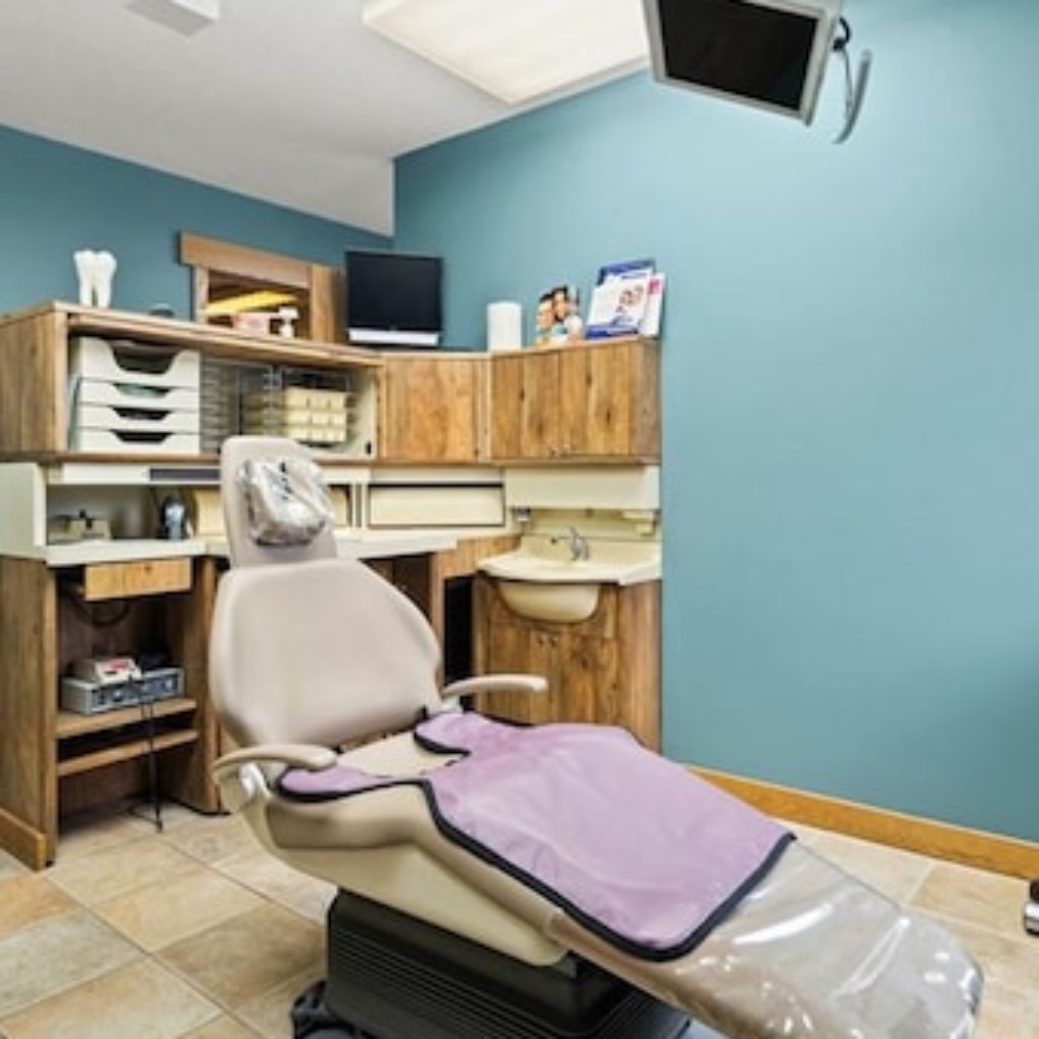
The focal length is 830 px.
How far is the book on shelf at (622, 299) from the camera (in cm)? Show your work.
Edges: (622, 262), (622, 336)
Actual span ≈ 30.8 cm
Apparent span = 336 − 262 = 74 px
Distance = focal length × actual span / apparent span = 830 × 30.8 / 74 = 345.5 cm
